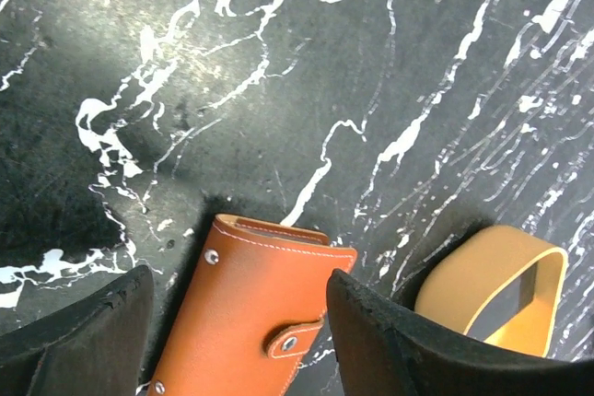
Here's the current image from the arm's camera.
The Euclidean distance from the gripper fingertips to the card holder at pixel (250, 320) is forty-one millimetres.
